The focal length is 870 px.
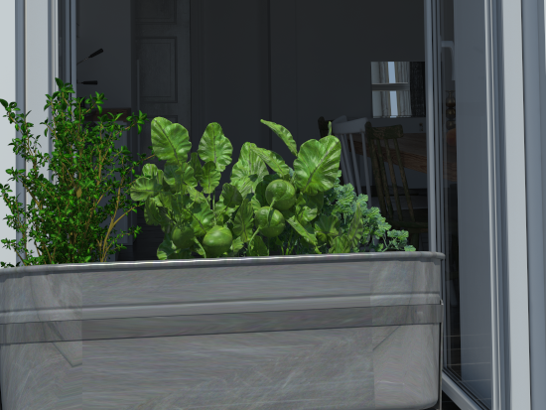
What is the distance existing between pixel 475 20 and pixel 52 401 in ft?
40.9

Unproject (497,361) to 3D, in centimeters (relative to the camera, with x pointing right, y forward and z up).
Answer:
(57, 230, -39)

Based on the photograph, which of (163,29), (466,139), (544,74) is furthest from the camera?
(466,139)

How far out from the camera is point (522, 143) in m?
2.17

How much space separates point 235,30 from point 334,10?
935 millimetres

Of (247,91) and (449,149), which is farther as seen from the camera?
(449,149)

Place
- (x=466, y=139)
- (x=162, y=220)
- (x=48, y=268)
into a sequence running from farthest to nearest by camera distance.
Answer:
1. (x=466, y=139)
2. (x=162, y=220)
3. (x=48, y=268)

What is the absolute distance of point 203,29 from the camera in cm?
776

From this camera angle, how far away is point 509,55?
2.13 metres

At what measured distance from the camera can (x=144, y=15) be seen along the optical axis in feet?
25.4

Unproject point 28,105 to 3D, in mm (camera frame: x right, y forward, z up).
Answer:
(-563, 1996, 227)

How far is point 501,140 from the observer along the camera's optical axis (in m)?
2.23

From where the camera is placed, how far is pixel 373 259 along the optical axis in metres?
0.91

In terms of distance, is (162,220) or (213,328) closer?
(213,328)

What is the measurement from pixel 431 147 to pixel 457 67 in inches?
379

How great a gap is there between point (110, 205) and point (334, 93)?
716 centimetres

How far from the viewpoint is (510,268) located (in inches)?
86.5

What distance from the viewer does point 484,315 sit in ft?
40.1

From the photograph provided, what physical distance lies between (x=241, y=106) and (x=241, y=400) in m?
7.12

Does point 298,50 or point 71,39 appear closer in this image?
point 71,39

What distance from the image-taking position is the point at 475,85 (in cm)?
1254

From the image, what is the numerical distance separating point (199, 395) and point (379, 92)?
289 inches

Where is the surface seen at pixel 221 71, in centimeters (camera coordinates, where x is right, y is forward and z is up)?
(-46, 786, 120)
